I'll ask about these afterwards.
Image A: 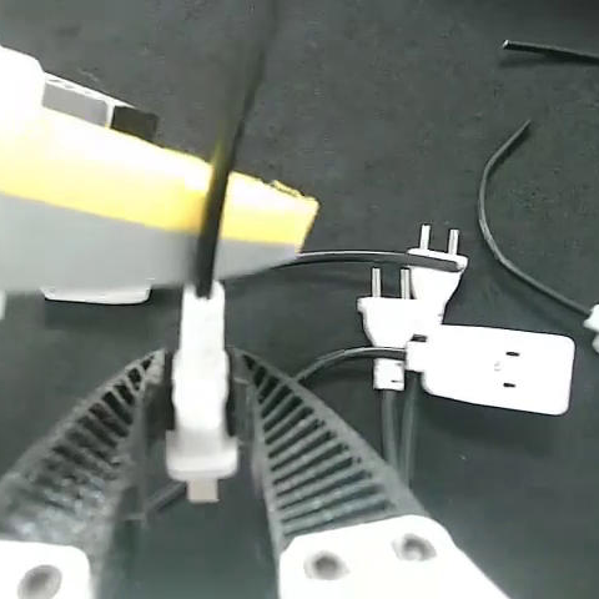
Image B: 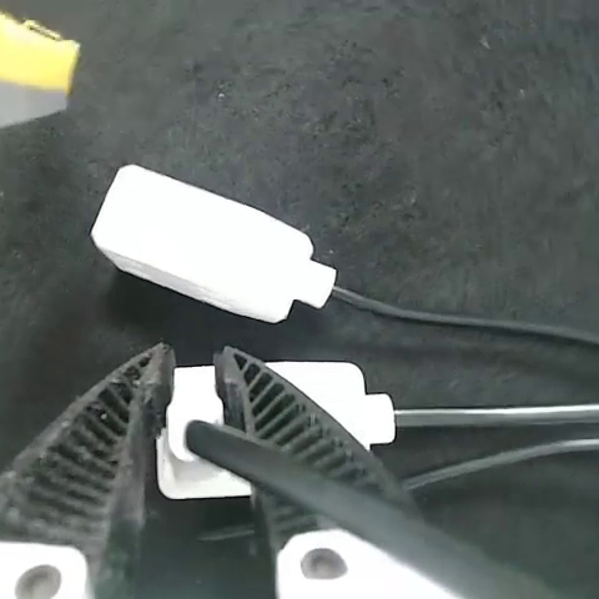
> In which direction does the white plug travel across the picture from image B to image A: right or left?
Right
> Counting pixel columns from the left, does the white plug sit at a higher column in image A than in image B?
Yes
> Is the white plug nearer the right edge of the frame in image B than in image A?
No
